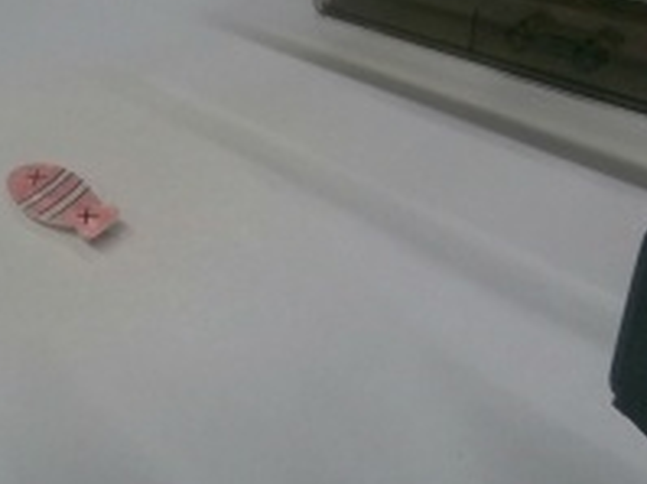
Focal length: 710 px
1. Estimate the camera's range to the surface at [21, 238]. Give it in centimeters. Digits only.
22.0
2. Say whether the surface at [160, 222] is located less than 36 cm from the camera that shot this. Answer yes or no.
yes
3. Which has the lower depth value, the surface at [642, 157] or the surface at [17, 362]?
surface at [17, 362]
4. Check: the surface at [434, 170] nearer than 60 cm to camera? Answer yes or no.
yes
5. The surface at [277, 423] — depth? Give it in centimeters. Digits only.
17.2
